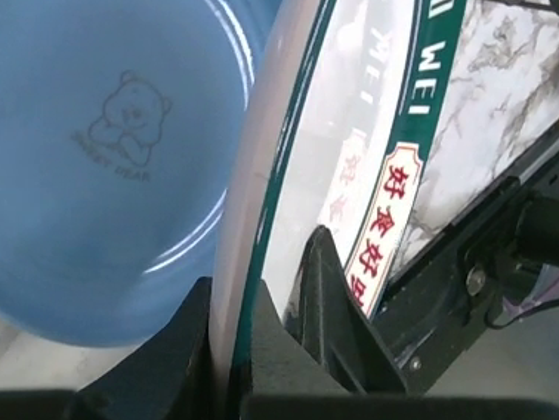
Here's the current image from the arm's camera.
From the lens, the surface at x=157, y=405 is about seven centimetres away.
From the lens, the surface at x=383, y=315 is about forty-six centimetres away.
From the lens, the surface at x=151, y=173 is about twenty-seven centimetres away.
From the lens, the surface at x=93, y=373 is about thirty centimetres away.
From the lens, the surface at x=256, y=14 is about twenty-eight centimetres away.
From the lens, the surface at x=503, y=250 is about fifty-five centimetres away.
